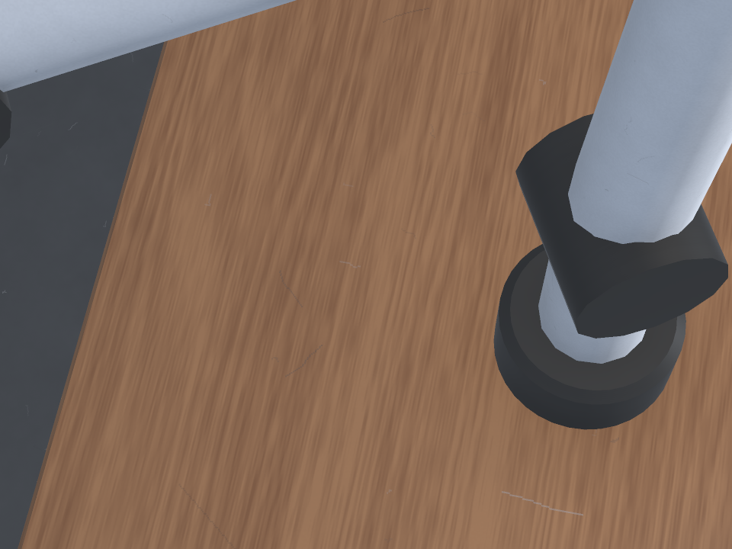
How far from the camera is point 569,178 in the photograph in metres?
0.540

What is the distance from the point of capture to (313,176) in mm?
688

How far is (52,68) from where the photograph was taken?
412mm

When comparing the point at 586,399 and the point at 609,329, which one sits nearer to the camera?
the point at 609,329

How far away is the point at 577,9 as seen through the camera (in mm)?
722

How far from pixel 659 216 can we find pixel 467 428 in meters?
0.161

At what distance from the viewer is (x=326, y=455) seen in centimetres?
63.7

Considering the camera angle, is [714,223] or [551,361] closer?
[551,361]

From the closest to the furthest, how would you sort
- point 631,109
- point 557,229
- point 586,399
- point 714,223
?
point 631,109 < point 557,229 < point 586,399 < point 714,223

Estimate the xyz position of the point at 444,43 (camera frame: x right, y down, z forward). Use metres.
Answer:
(0.033, -0.099, 0.715)

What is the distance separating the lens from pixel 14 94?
172.0 cm

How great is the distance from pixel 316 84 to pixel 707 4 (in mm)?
311

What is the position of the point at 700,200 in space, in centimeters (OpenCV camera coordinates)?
(10.3, -2.3, 51.8)

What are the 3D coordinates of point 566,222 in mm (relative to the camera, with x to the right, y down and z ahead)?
(65, -17, 540)

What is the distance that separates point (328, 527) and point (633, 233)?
0.586 ft

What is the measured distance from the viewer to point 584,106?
70.2cm

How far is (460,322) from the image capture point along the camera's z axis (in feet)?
2.167

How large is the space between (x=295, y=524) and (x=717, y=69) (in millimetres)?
267

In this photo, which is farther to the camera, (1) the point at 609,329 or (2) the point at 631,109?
(1) the point at 609,329

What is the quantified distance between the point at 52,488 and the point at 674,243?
256mm

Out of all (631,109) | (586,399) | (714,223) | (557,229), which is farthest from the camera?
(714,223)

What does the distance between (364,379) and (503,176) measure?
0.348ft

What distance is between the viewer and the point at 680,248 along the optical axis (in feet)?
1.721
